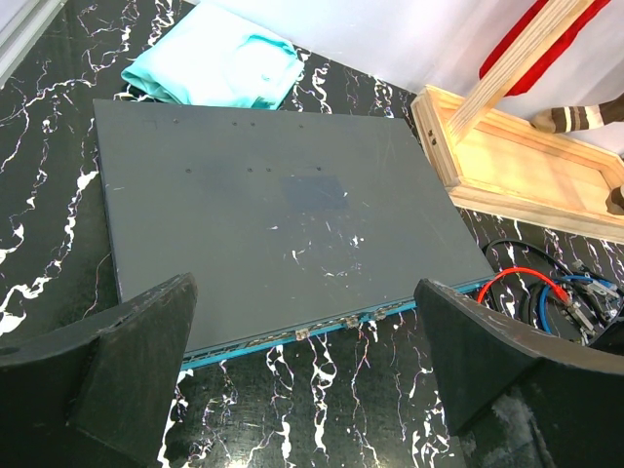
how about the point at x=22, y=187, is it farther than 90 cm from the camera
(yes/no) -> No
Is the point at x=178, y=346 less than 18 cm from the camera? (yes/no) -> Yes
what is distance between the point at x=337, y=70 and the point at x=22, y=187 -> My estimate is 53.0 cm.
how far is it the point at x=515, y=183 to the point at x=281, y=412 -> My estimate is 61.7 cm.
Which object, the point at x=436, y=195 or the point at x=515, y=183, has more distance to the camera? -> That would be the point at x=515, y=183.
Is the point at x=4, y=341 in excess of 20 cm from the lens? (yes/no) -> Yes
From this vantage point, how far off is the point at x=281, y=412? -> Looks like 34.8 cm.
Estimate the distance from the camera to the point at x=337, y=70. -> The depth is 69.3 cm.
